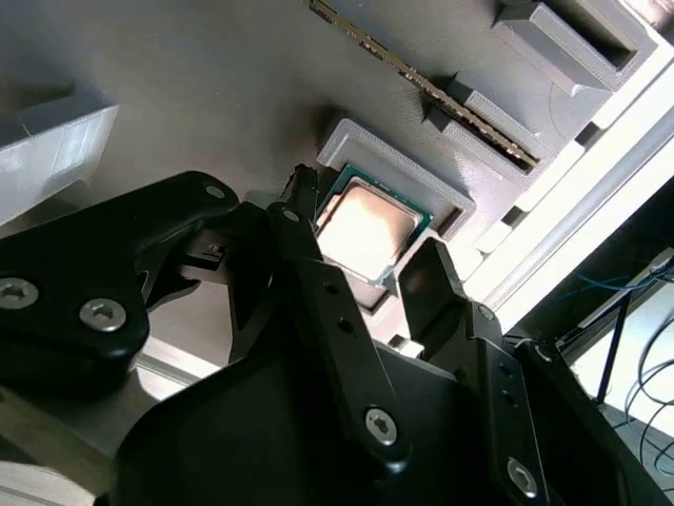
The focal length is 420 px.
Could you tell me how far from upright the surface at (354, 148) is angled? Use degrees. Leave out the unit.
82

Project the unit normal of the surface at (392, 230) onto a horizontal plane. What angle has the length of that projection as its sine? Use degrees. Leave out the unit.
1

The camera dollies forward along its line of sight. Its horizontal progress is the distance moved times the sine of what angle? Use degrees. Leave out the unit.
30

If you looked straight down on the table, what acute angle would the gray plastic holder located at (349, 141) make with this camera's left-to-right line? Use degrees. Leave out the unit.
32

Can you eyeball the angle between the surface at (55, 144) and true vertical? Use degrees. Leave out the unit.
0

